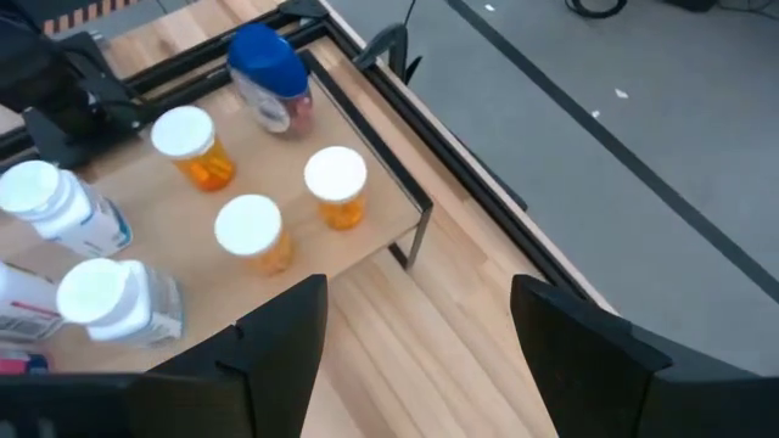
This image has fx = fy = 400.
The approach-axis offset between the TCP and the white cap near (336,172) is 19.1 cm.
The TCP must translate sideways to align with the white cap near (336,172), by 4.7 cm left.
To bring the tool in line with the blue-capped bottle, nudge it left.
